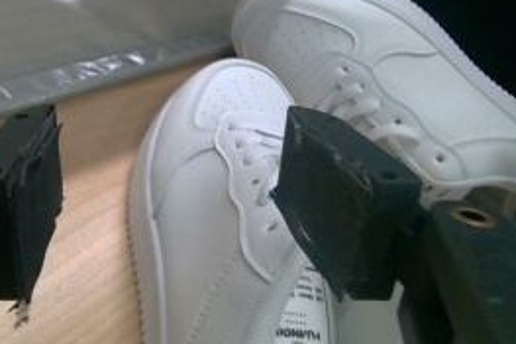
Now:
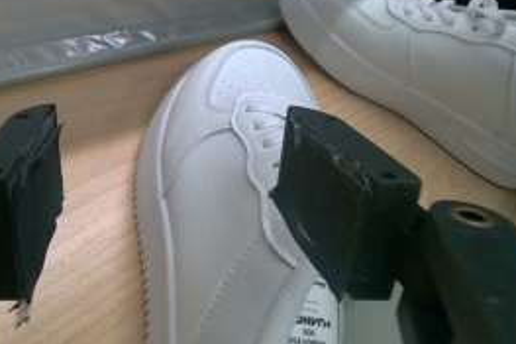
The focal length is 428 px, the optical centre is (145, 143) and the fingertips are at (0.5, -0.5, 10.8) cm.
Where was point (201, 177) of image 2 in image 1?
[186, 197]
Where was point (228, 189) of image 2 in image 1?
[211, 208]
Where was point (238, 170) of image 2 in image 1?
[220, 188]
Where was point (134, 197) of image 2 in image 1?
[127, 219]
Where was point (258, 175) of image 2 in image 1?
[238, 193]
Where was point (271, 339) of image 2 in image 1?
out of view
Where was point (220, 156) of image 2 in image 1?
[204, 175]
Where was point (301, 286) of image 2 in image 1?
[276, 300]
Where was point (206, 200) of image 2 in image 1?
[191, 220]
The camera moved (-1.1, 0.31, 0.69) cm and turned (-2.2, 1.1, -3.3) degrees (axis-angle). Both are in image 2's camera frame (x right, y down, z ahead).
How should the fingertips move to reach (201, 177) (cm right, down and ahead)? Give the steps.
In image 1: (186, 197)
Lens distortion: small
Corrected for the turn = (186, 197) rotated by (2.2, -1.1, 3.3) degrees = (175, 182)
Parallax in x = 175 − 201 = -26 px
Pixels from centre = 175 − 145 = 30 px
Depth = (focal length × move right − pixels from centre × move ahead) ÷ parallax = (428 × (-1.1) − 30 × 0.69) ÷ (-26) = (-470.8 − 20.7) ÷ (-26) = -491.5 ÷ (-26) = 18.9 cm
Right of the camera = (x − centre x) × depth ÷ focal length = (201 − 145) × 18.9 ÷ 428 = 2.5 cm
Down from the camera = (y − centre y) × depth ÷ focal length = (177 − 143) × 18.9 ÷ 428 = 1.5 cm
Offset = (right, down, depth) − fingertips = (2.5, 1.5, 18.9) − (0.5, -0.5, 10.8) = (2.0, 2.0, 8.1) cm
Would closing now pinch that exact spot? no
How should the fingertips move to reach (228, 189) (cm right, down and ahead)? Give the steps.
In image 1: (211, 208)
Lens distortion: small
Corrected for the turn = (211, 208) rotated by (2.2, -1.1, 3.3) degrees = (199, 195)
Parallax in x = 199 − 228 = -29 px
Pixels from centre = 199 − 145 = 54 px
Depth = (focal length × move right − pixels from centre × move ahead) ÷ parallax = (428 × (-1.1) − 54 × 0.69) ÷ (-29) = (-470.8 − 37.26) ÷ (-29) = -508.06 ÷ (-29) = 17.5 cm
Right of the camera = (x − centre x) × depth ÷ focal length = (228 − 145) × 17.5 ÷ 428 = 3.4 cm
Down from the camera = (y − centre y) × depth ÷ focal length = (189 − 143) × 17.5 ÷ 428 = 1.9 cm
Offset = (right, down, depth) − fingertips = (3.4, 1.9, 17.5) − (0.5, -0.5, 10.8) = (2.9, 2.4, 6.7) cm
Would closing now pinch that exact spot? no
